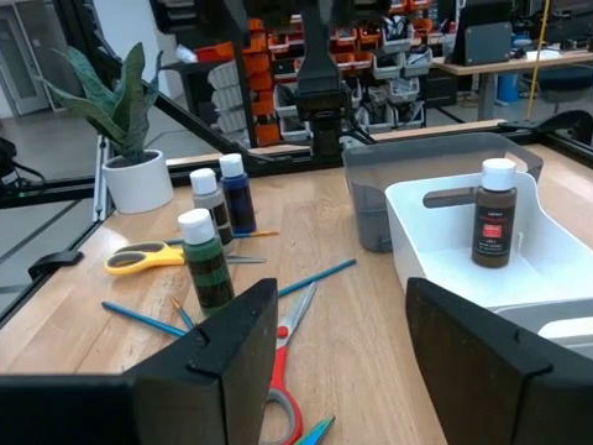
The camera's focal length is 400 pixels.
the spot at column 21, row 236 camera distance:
274 centimeters
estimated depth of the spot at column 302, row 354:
31 centimeters
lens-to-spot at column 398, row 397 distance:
27 centimeters
